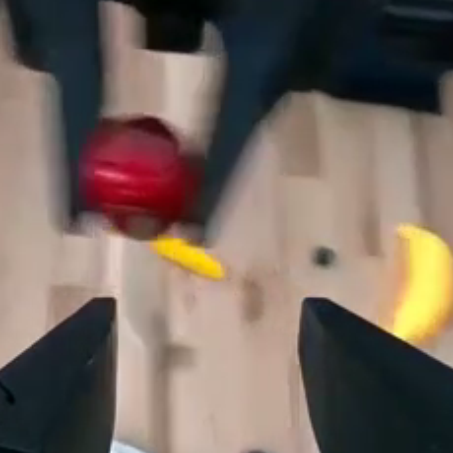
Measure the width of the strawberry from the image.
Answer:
Around 2.2 centimeters
